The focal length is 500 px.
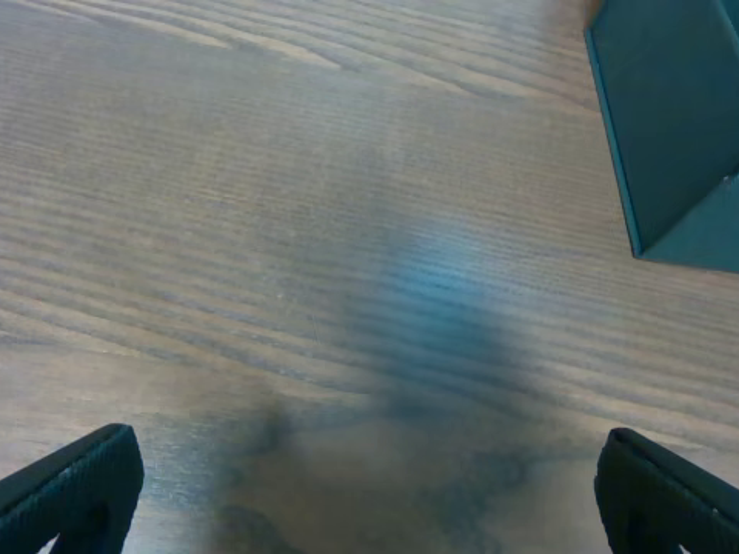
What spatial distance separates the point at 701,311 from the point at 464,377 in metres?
0.121

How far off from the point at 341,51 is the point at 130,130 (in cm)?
12.3

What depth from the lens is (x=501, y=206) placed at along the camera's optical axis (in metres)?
0.242

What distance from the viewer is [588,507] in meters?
0.179

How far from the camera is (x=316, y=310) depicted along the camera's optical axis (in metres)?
0.202

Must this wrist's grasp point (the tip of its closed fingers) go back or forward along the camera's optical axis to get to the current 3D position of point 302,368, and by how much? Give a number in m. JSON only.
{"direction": "forward", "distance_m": 0.094}

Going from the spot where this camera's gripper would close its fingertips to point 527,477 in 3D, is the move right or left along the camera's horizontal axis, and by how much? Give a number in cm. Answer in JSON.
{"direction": "right", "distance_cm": 5.9}

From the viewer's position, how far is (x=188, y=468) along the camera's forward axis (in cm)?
16.7

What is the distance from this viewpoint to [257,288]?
0.203 m

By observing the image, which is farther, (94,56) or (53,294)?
(94,56)

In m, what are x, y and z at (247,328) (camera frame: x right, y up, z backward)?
(-0.048, -0.020, -0.194)

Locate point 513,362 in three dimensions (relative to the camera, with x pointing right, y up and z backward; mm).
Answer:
(58, -35, -203)

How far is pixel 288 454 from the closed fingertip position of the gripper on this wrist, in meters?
0.087

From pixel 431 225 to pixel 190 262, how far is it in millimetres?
107

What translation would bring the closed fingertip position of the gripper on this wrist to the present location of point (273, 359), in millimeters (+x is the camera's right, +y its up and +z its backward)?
(-35, 3, -94)

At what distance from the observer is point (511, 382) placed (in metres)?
0.199

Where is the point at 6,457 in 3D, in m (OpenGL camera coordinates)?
(-0.119, -0.059, -0.161)

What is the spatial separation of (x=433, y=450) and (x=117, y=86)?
225mm

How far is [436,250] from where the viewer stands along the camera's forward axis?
0.224m

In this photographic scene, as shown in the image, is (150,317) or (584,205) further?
(584,205)

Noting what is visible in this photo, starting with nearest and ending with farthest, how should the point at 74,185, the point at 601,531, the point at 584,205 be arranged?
the point at 601,531 < the point at 74,185 < the point at 584,205

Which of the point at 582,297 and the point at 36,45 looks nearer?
the point at 582,297

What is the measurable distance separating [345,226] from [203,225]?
61 millimetres

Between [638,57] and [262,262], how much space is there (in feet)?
0.716

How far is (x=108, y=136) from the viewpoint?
0.754ft

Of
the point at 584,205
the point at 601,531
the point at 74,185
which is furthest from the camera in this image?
the point at 584,205

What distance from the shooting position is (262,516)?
163 millimetres
